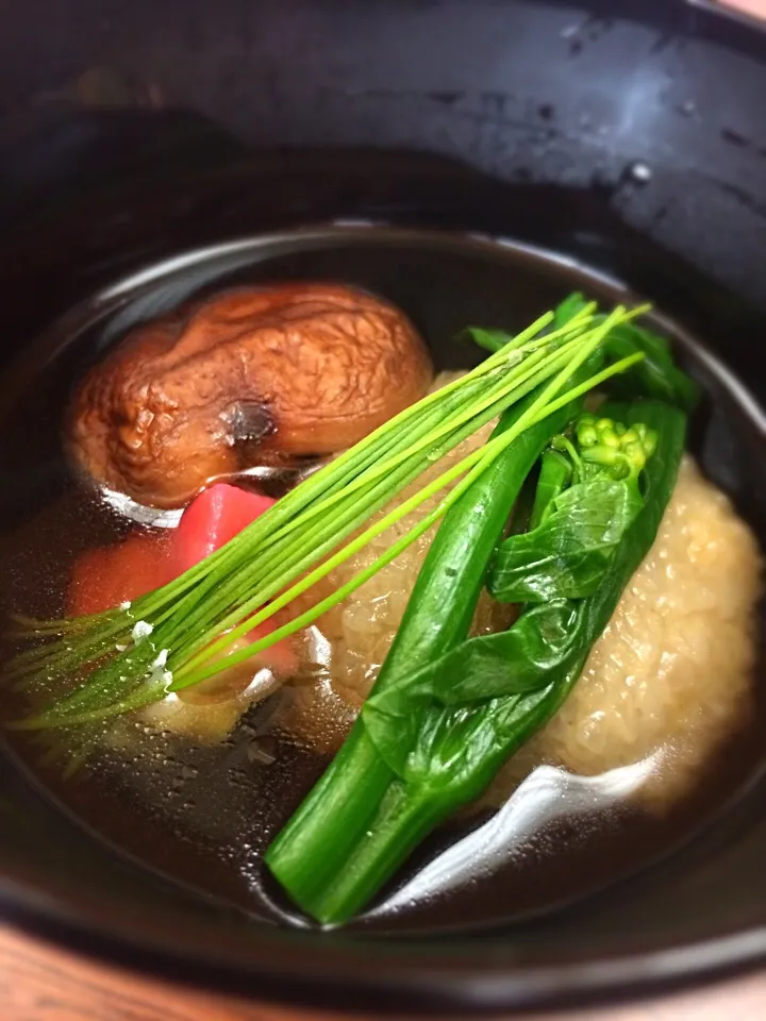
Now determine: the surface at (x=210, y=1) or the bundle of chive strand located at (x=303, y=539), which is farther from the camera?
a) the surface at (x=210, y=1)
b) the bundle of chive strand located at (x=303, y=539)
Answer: a)
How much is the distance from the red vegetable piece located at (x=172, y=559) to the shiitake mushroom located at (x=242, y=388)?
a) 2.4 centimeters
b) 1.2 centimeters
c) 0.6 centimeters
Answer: a)
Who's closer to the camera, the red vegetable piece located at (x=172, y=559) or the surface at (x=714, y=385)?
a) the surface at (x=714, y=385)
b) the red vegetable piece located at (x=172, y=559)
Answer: b)
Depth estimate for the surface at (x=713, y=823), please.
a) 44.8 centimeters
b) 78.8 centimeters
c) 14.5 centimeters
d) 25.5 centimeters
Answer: c)
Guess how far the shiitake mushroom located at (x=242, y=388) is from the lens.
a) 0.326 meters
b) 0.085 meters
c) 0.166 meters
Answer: c)
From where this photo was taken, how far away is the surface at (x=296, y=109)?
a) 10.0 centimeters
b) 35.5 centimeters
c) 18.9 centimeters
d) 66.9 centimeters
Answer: c)
